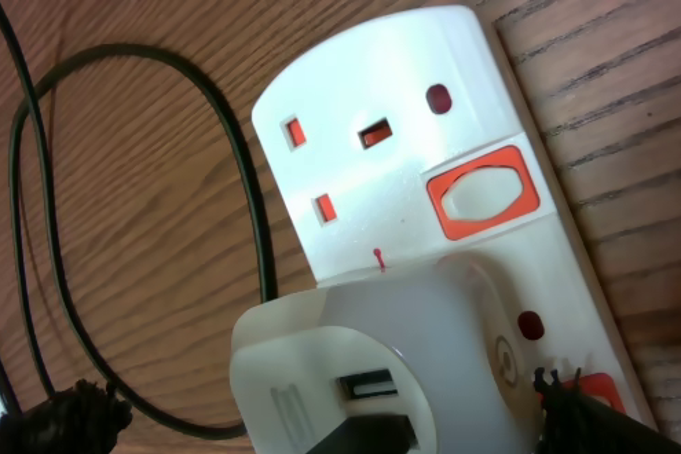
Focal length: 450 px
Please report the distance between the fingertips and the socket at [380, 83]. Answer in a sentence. From the end effector fingertips to the socket at [380, 83] it is 7.5 centimeters.
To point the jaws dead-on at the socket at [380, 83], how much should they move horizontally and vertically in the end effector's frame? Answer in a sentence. The sideways and vertical offset from the gripper's axis to the socket at [380, 83] is 1.1 centimeters to the right and 6.2 centimeters up.
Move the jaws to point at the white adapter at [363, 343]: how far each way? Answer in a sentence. The lateral and vertical move bringing the gripper in line with the white adapter at [363, 343] is 0.6 centimeters to the right and 2.1 centimeters up.
